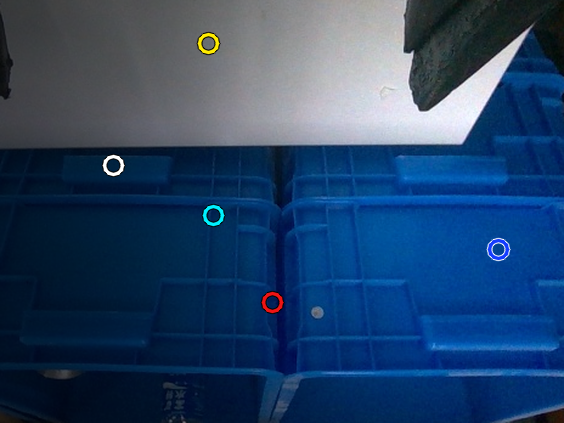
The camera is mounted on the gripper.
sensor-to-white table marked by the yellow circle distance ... 36.5 cm
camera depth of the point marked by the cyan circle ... 45.8 cm
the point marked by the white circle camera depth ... 46.3 cm
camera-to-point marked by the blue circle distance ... 44.7 cm
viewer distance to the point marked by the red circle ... 43.3 cm
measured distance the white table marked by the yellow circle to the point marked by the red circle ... 22.3 cm
